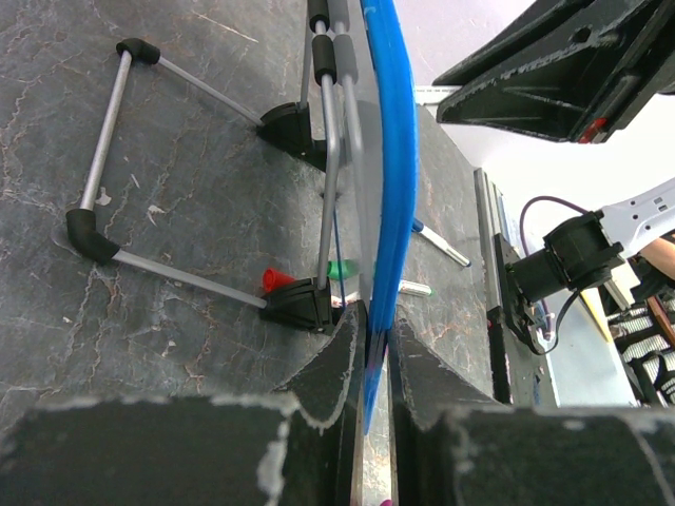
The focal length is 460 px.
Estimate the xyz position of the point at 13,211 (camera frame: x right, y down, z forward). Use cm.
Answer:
(-12.7, -1.6, 19.3)

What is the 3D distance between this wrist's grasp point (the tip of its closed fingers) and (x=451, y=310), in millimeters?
320

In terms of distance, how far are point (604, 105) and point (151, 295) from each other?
0.246 m

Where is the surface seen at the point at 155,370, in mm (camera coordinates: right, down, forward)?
(-76, 50, 202)

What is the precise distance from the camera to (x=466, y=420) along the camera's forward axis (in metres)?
0.033

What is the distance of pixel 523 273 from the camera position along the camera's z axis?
600 mm

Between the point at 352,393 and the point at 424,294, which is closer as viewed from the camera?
the point at 352,393

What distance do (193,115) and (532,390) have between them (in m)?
0.437

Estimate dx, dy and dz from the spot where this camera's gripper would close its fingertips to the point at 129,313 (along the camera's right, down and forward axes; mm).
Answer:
(-103, 7, 58)

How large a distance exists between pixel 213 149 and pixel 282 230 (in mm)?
67

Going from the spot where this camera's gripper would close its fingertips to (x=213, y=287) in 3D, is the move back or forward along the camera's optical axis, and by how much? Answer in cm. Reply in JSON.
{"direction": "forward", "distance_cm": 9.6}

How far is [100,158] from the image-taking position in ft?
0.757

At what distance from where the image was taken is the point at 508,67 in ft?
0.754

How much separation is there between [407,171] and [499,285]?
53.1 centimetres

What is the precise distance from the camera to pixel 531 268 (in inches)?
23.37

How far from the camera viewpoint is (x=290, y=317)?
0.871 ft

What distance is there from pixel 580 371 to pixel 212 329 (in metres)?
0.662

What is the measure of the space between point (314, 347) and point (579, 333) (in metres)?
0.718

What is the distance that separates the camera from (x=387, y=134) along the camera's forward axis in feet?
0.275

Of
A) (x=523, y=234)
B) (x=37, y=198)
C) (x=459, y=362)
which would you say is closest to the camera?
(x=37, y=198)

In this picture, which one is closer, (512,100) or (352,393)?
(352,393)

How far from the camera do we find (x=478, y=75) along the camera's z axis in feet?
0.799

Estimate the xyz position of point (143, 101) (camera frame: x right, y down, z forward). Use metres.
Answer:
(-0.111, -0.087, 0.275)

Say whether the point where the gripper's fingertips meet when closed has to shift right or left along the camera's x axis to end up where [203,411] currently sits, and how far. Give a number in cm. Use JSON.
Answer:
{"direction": "left", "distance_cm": 2.4}

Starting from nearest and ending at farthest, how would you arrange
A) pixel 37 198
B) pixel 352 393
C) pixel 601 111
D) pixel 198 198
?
pixel 352 393, pixel 37 198, pixel 601 111, pixel 198 198

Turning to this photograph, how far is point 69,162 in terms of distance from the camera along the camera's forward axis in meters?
0.221

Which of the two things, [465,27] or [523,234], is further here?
[523,234]
